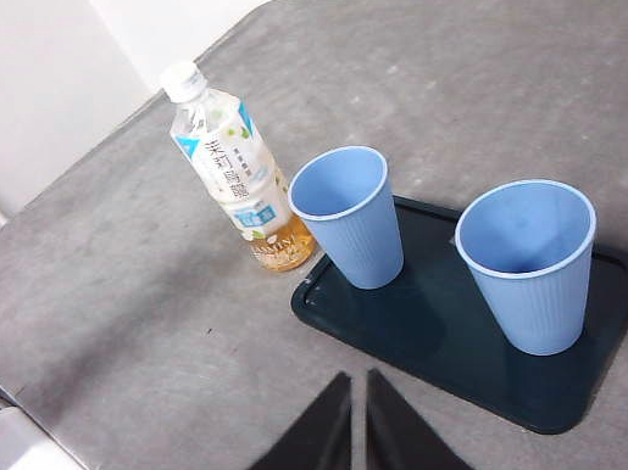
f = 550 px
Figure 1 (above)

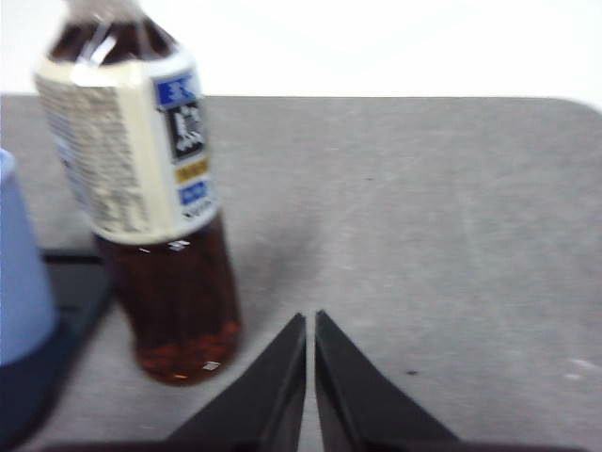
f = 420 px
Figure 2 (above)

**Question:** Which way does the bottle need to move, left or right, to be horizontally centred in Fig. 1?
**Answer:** right

